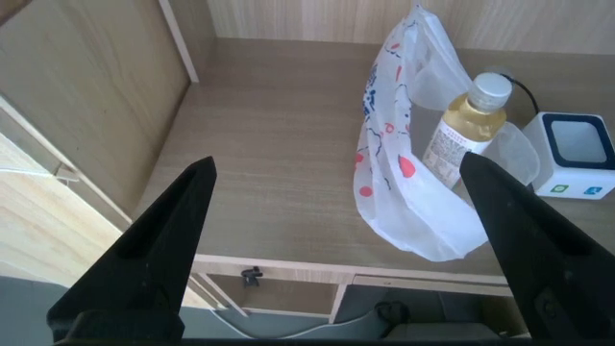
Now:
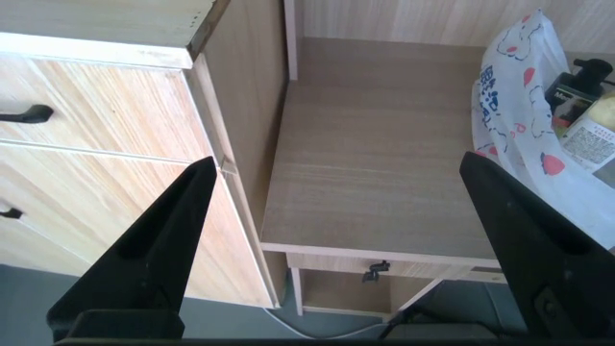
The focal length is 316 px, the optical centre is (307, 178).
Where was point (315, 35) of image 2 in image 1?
[227, 35]
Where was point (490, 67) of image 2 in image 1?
[376, 65]
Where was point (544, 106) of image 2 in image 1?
[404, 105]
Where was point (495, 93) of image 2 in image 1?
[373, 92]
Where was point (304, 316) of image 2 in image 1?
[249, 317]
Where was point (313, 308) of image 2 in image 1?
[255, 310]
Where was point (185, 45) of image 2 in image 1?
out of view
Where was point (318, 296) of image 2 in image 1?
[258, 298]
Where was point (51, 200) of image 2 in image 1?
out of view
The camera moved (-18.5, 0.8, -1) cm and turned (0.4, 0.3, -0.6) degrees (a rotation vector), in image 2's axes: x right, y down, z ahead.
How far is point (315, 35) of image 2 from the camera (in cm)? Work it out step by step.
Match in image 1: (227, 35)
Lens distortion: small
With the camera's turn undone = (227, 35) rotated by (-0.4, -0.3, 0.6) degrees = (227, 37)
Shift in x = 227 - 315 = -88 px
Pixels from centre = 227 - 307 = -80 px
Depth = (focal length * move right - pixels from centre * move ahead) / shift = (316 * (-18.5) - (-80) * (-1)) / (-88) = (-5846 - 80) / (-88) = -5926 / (-88) = 67.3 cm
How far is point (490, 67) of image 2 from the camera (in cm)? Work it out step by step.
Match in image 1: (376, 65)
Lens distortion: small
With the camera's turn undone = (376, 65) rotated by (-0.4, -0.3, 0.6) degrees = (375, 68)
Shift in x = 375 - 490 = -115 px
Pixels from centre = 375 - 307 = 68 px
Depth = (focal length * move right - pixels from centre * move ahead) / shift = (316 * (-18.5) - 68 * (-1)) / (-115) = (-5846 - (-68)) / (-115) = -5778 / (-115) = 50.2 cm
